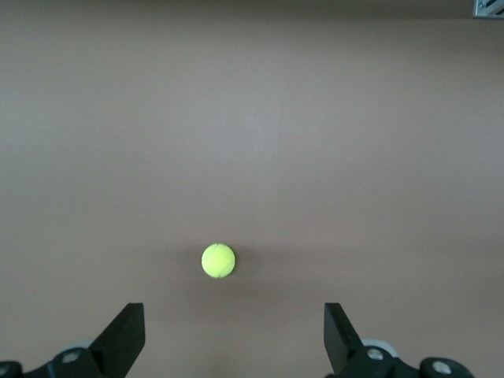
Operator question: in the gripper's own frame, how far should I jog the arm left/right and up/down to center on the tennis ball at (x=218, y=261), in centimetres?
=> 6.0 left / 10.7 down
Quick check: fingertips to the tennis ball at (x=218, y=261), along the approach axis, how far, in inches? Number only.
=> 16.4
